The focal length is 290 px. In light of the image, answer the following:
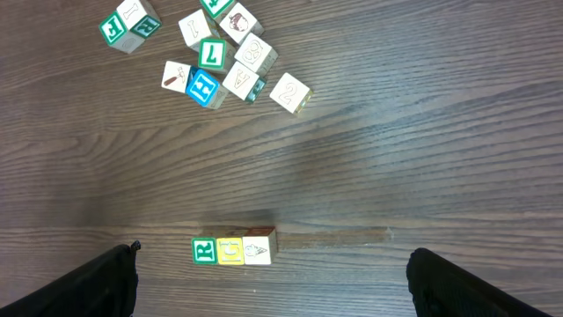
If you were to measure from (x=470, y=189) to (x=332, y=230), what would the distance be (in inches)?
5.57

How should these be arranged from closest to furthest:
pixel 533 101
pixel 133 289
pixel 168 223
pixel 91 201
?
pixel 133 289, pixel 533 101, pixel 168 223, pixel 91 201

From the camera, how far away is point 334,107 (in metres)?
0.304

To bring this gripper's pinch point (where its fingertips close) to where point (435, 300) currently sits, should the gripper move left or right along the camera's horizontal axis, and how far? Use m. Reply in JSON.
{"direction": "right", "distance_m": 0.044}

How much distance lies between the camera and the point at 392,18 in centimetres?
28.6

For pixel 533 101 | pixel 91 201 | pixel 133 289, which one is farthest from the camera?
pixel 91 201

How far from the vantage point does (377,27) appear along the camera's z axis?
0.289m

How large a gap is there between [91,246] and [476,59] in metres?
0.511

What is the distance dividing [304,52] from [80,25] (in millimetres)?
305

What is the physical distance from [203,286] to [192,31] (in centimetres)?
29.9

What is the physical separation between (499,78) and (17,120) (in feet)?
1.981

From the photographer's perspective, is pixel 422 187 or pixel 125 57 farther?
pixel 125 57

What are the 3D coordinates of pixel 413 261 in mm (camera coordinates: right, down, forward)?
(44, 34, 92)

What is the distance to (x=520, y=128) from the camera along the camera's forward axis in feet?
0.870

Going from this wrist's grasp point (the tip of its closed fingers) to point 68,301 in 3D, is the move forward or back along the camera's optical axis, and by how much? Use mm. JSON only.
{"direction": "back", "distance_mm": 31}

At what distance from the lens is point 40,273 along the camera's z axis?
0.414 meters

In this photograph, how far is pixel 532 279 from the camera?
0.270m

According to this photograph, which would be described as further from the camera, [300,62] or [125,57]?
[125,57]

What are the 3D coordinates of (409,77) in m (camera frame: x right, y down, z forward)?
(0.131, -0.080, 0.285)

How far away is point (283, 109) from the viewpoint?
1.040 feet

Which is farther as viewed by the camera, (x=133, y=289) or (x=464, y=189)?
(x=464, y=189)

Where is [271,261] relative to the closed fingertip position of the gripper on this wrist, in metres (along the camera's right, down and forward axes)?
(-0.008, 0.075, 0.206)

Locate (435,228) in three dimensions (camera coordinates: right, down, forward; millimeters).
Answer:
(159, 72, 287)

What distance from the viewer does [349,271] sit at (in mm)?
310

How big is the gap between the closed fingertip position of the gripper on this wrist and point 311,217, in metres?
0.227

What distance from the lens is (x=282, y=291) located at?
12.96 inches

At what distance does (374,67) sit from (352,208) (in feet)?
0.488
